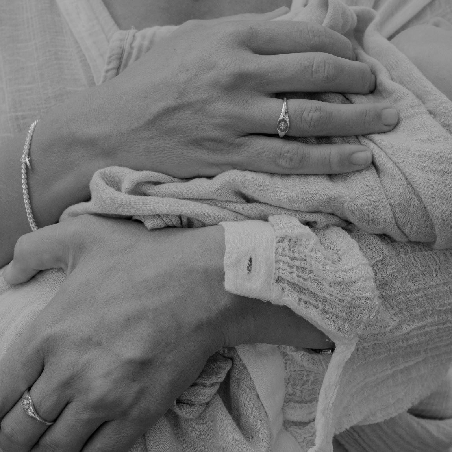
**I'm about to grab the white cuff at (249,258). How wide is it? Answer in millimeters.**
24 millimeters

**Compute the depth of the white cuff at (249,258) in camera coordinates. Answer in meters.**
0.310 meters

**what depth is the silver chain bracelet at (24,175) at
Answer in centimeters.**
37.4 centimeters

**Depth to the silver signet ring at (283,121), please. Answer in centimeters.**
33.8 centimeters

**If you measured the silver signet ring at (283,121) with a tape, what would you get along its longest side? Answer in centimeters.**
2.1 centimeters

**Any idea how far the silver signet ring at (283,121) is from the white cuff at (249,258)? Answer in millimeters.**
78 millimeters

